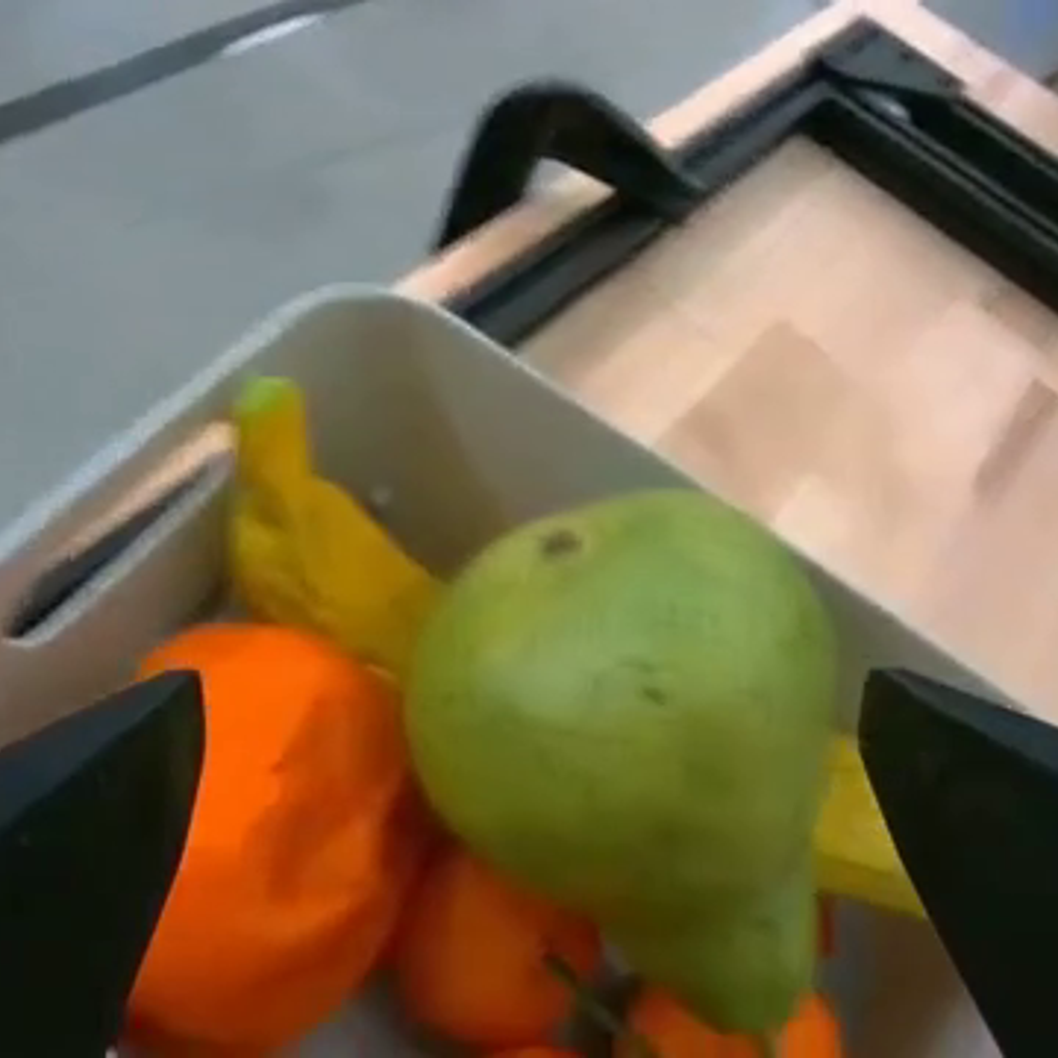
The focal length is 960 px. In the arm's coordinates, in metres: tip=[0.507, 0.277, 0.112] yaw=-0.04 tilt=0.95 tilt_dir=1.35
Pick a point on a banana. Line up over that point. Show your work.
Banana: at (307, 545)
Where the gripper would land: (444, 829)
Offset right in the image: about -0.024 m
Offset up in the image: about 0.060 m
Image right, in the arm's axes = (cos(yaw), sin(yaw)) = (cos(-0.04), sin(-0.04)) = (0.999, -0.040)
Image up, in the arm's axes = (-sin(yaw), cos(yaw)) = (0.040, 0.999)
Move = offset right * image right + offset up * image up = -0.024 * (0.999, -0.040) + 0.060 * (0.040, 0.999) = (-0.022, 0.061) m
Goal = tip + move = (0.507, 0.277) + (-0.022, 0.061) = (0.485, 0.338) m
Distance to move = sqrt((-0.022)^2 + 0.061^2) = 0.065 m
Lined up before the move (within 0.02 m)? 0.065 >= 0.02, so no
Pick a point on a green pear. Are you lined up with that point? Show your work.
Green pear: at (627, 733)
Where the gripper would land: (444, 829)
Offset right in the image: about 0.023 m
Offset up in the image: about 0.009 m
Image right, in the arm's axes = (cos(yaw), sin(yaw)) = (cos(-0.04), sin(-0.04)) = (0.999, -0.040)
Image up, in the arm's axes = (-sin(yaw), cos(yaw)) = (0.040, 0.999)
Move = offset right * image right + offset up * image up = 0.023 * (0.999, -0.040) + 0.009 * (0.040, 0.999) = (0.023, 0.008) m
Goal = tip + move = (0.507, 0.277) + (0.023, 0.008) = (0.530, 0.285) m
Distance to move = sqrt(0.023^2 + 0.008^2) = 0.024 m
Lined up (within 0.02 m)? 0.024 >= 0.02, so no
